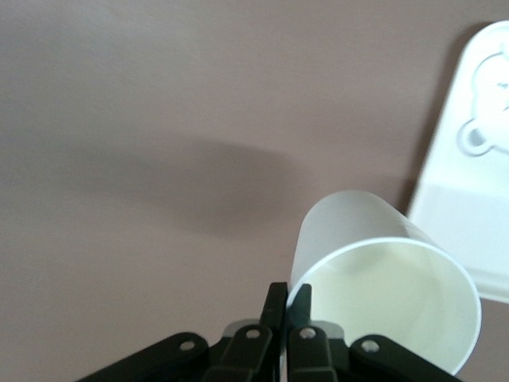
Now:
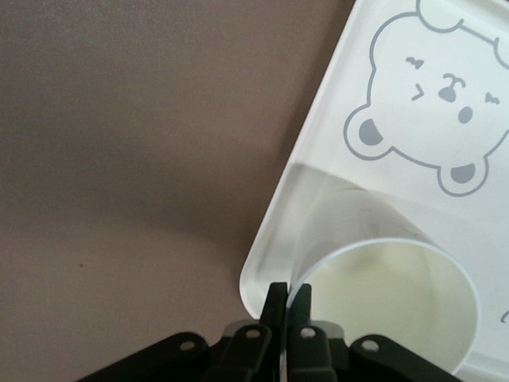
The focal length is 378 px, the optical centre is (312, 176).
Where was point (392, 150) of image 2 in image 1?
[493, 147]
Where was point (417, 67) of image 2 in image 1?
[504, 88]
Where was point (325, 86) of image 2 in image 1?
[444, 111]
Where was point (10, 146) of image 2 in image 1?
[237, 181]
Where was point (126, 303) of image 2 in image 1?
hidden
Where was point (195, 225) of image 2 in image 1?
hidden
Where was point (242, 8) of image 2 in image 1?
[384, 68]
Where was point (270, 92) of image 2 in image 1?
[405, 121]
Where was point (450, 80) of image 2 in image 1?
out of view
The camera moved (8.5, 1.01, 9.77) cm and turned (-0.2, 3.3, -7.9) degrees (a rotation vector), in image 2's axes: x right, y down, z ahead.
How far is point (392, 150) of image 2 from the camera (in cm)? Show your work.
Match in image 1: (493, 147)
Lens distortion: small
Corrected for the turn = (493, 147) rotated by (0.2, -3.3, 7.9) degrees = (469, 169)
Disparity in x = 469 - 392 = 77 px
Pixels from centre = 469 - 312 = 157 px
Depth = (focal length * move right - pixels from centre * move ahead) / disparity = (378 * 8.5 - 157 * 9.77) / 77 = (3213 - 1533.89) / 77 = 1679.11 / 77 = 21.8 cm
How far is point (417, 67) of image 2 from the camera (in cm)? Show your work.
Match in image 1: (504, 88)
Lens distortion: small
Corrected for the turn = (504, 88) rotated by (0.2, -3.3, 7.9) degrees = (487, 114)
Disparity in x = 487 - 417 = 70 px
Pixels from centre = 487 - 312 = 175 px
Depth = (focal length * move right - pixels from centre * move ahead) / disparity = (378 * 8.5 - 175 * 9.77) / 70 = (3213 - 1709.75) / 70 = 1503.25 / 70 = 21.5 cm
